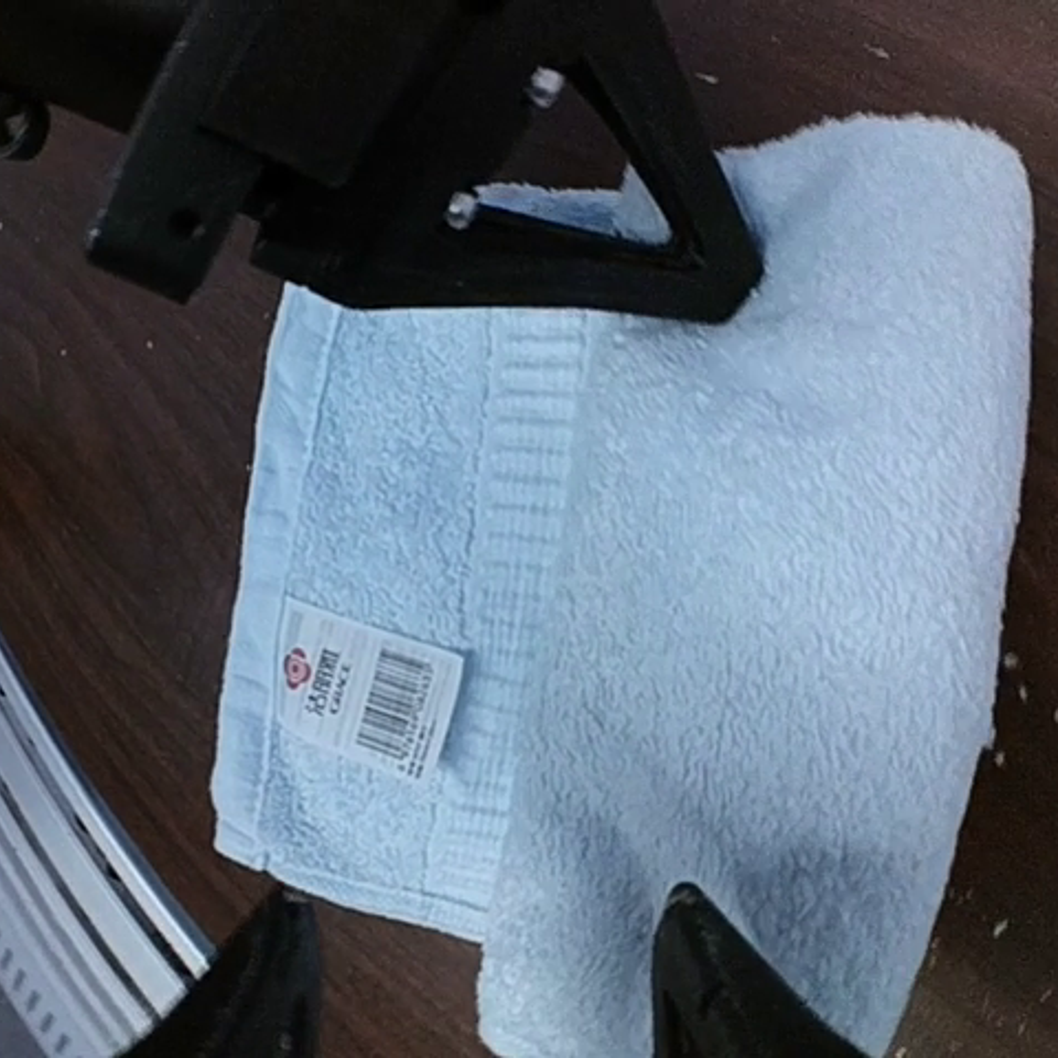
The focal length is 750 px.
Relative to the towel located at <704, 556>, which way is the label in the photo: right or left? left
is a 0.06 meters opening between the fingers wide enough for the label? yes
